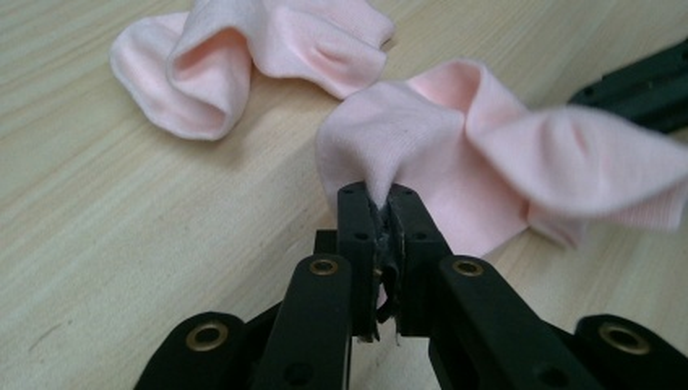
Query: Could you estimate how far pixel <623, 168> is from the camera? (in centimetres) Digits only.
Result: 10
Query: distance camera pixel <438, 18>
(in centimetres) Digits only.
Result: 19
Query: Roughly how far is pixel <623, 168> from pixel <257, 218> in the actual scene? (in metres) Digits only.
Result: 0.12
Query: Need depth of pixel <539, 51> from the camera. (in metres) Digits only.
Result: 0.19
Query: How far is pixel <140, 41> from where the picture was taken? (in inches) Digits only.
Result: 6
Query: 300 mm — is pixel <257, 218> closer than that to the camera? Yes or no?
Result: Yes
